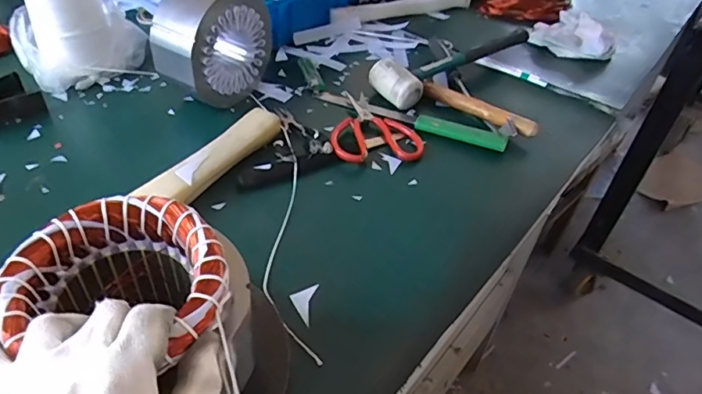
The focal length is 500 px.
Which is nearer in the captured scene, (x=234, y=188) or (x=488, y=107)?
(x=234, y=188)

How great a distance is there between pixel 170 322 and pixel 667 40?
3.425ft

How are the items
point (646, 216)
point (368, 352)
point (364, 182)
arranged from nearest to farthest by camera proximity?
1. point (368, 352)
2. point (364, 182)
3. point (646, 216)

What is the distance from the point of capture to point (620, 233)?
1.666m

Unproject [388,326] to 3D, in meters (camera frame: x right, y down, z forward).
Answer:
(0.035, 0.120, 0.467)

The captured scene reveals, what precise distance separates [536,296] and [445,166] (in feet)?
2.708

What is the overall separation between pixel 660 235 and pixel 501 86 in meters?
1.207

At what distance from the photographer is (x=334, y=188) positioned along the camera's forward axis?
57.0 cm

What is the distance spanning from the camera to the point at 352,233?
1.737 ft

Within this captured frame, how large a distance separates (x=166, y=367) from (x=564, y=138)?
0.677 m

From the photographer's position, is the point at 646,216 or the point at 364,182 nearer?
the point at 364,182

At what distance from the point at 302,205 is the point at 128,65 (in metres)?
0.372

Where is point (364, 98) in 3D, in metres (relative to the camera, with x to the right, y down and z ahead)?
(0.019, -0.136, 0.699)

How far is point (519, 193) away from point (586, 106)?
0.219 m

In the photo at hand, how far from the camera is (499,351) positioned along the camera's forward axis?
3.943ft

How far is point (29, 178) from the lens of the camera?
541 millimetres

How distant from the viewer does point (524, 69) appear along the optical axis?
0.782 metres

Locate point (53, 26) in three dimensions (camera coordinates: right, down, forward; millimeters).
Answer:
(-391, -225, 647)

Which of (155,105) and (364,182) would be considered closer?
(364,182)

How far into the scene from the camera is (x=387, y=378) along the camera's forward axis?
16.58 inches

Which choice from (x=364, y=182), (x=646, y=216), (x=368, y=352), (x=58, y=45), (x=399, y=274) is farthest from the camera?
(x=646, y=216)

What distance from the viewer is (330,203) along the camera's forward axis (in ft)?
1.812

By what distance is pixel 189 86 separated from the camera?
1.989 ft
